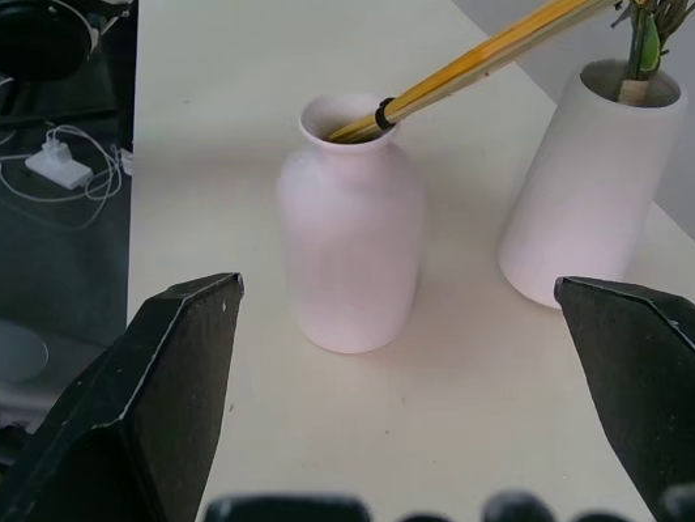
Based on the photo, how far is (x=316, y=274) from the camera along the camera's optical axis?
26.6 cm

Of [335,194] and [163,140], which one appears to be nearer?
[335,194]

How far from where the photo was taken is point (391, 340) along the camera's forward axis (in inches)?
12.49

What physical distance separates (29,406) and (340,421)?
0.974 feet

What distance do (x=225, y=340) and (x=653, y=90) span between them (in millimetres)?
271

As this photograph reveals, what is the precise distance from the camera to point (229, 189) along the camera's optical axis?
410mm

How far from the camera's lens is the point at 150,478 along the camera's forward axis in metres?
0.063

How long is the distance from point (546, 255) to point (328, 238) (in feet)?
0.460

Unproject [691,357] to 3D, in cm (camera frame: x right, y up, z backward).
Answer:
(4.4, -1.2, -6.5)

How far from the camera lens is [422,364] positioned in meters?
0.308

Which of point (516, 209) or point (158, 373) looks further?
point (516, 209)

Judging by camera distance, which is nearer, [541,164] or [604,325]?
[604,325]

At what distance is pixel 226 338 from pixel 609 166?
0.772ft

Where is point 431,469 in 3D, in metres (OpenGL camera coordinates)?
(0.043, -0.107, -0.267)

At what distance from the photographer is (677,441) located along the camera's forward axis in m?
0.069

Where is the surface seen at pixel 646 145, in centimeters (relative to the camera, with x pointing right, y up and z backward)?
(15.1, 5.8, -25.4)

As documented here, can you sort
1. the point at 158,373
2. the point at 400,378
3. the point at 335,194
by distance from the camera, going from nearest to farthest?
1. the point at 158,373
2. the point at 335,194
3. the point at 400,378

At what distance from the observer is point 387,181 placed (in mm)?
237

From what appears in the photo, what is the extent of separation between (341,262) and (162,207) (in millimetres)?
201

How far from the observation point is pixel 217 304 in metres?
0.089

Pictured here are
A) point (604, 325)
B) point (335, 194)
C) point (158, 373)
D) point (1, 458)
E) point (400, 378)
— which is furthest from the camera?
point (1, 458)

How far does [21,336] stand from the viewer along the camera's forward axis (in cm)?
45.7

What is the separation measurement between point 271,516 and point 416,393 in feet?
0.839
